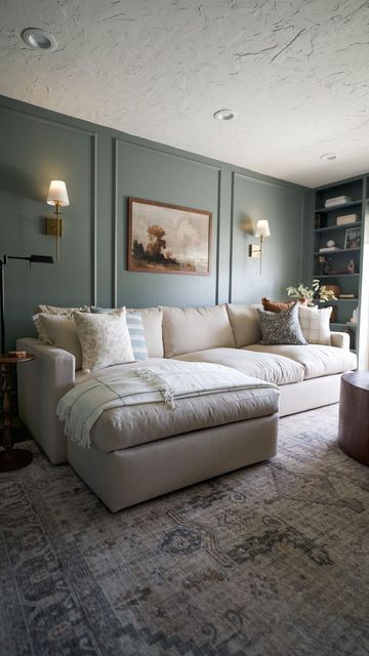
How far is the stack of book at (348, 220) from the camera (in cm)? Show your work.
Edges: (336, 221), (358, 217)
True size: about 28.2 cm
Size in the image = sqrt((358 - 336)^2 + (221 - 217)^2) = 22 px
Focal length: about 350 px
Depth = focal length * true size / size in the image = 350 * 28.2 / 22 = 448.6 cm
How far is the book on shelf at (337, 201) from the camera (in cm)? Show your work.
Edges: (324, 204), (351, 198)
True size: about 34.6 cm
Size in the image = sqrt((351 - 324)^2 + (204 - 198)^2) = 28 px
Depth = focal length * true size / size in the image = 350 * 34.6 / 28 = 432.5 cm
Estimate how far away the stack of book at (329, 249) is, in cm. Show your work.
Edges: (318, 251), (340, 249)
True size: about 29.5 cm
Size in the image = sqrt((340 - 318)^2 + (251 - 249)^2) = 22 px
Depth = focal length * true size / size in the image = 350 * 29.5 / 22 = 469.3 cm
